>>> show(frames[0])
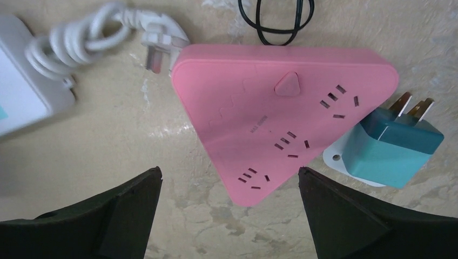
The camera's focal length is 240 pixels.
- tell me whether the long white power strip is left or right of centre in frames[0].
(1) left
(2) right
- (1) left
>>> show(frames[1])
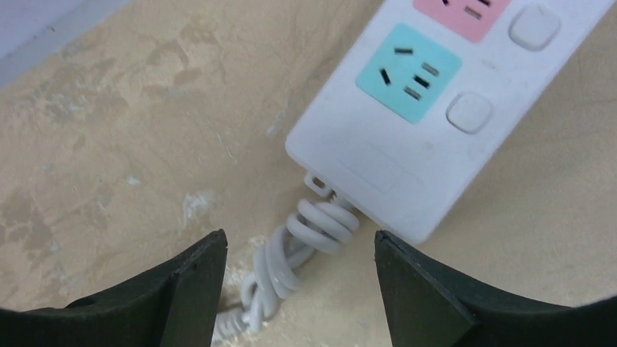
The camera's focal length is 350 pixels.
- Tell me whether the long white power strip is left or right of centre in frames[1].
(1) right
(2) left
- (1) right
